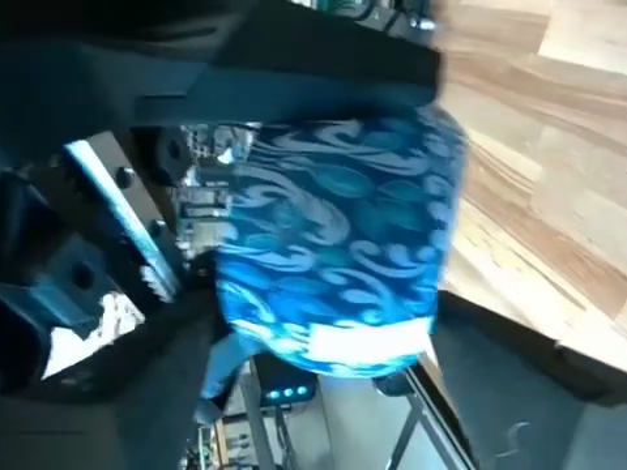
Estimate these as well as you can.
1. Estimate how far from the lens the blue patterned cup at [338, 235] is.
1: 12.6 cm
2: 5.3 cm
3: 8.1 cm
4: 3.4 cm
3
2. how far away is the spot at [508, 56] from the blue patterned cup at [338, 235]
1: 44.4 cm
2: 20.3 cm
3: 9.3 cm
1
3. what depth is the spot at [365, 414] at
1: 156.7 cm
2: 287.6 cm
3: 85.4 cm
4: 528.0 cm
2
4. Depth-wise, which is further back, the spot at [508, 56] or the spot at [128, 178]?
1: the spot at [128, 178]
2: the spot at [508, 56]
2
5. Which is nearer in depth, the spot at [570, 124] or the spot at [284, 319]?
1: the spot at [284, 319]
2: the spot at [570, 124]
1
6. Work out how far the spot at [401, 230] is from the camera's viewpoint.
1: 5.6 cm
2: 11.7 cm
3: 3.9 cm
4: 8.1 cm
4
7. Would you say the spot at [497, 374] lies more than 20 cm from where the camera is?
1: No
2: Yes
1
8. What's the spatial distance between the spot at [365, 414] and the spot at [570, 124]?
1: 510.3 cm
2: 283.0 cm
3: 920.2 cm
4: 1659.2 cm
2
